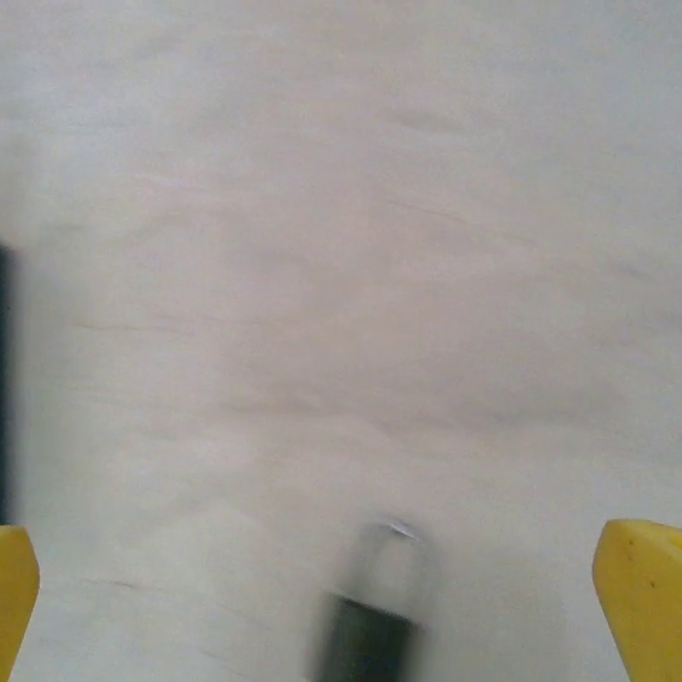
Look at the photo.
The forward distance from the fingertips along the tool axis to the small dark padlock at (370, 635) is 2.4 in.
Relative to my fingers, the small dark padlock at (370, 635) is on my right.
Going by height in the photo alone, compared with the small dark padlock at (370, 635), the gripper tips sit higher.
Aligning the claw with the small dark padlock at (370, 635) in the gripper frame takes 0.8 in to the right and 4.1 in down.
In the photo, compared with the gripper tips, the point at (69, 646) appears lower.
